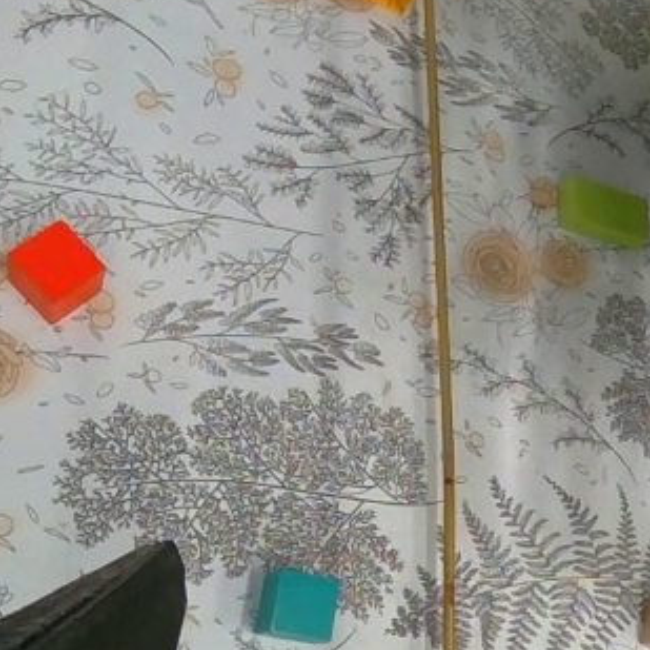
- Quick one: tapping the red cube at pixel (55, 266) to move it nearer the teal cube at pixel (295, 613). left or right side, as seen in the image? Format: JSON
- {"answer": "left"}
- Discarding the one that sits lower in the picture, which of the teal cube at pixel (295, 613) or the red cube at pixel (55, 266) is kept? Format: JSON
- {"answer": "the red cube"}
- Viewing this photo the right way up, on which side of the red cube at pixel (55, 266) does the teal cube at pixel (295, 613) appear: right or left? Format: JSON
- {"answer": "right"}
